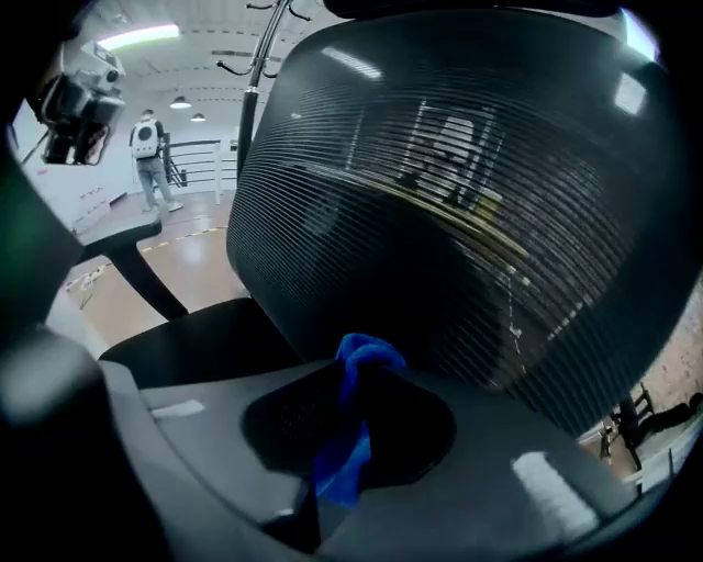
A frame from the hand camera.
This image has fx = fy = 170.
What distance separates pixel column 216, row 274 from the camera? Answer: 37.5 inches or so.
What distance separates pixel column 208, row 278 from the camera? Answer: 35.8 inches or so.
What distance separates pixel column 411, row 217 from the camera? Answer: 4.7 inches or so.
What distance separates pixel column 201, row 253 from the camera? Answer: 42.1 inches or so.
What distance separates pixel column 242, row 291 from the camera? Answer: 36.1 inches or so.
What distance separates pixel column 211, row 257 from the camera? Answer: 42.0 inches or so.
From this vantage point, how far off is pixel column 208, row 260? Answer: It's 40.6 inches away.
